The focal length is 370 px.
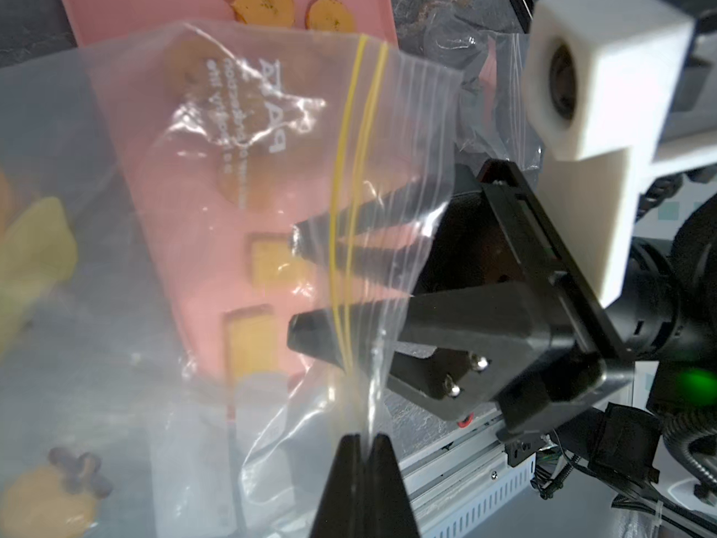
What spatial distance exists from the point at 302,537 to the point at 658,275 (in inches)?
12.28

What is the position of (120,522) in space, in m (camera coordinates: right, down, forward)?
(-0.147, 0.145, 0.237)

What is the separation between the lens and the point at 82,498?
22.2 centimetres

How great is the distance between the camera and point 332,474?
8.1cm

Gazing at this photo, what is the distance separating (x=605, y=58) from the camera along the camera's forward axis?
0.07 m

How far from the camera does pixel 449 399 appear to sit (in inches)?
5.62

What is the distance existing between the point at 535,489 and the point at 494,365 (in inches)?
20.78

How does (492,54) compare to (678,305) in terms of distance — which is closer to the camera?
(678,305)

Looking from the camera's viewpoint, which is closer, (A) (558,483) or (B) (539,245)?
(B) (539,245)

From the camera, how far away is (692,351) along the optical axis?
15.7 cm

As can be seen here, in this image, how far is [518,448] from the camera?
488 millimetres

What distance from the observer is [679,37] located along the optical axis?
2.77 inches

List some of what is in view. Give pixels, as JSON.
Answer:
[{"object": "resealable bag", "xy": [195, 115]}]

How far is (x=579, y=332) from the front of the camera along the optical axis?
0.12m

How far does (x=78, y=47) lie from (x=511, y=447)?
55.1 centimetres

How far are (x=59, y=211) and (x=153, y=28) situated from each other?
0.11 metres

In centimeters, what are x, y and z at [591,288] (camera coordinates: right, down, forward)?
(8.1, 0.6, 12.9)

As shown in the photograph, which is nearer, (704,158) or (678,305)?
(704,158)
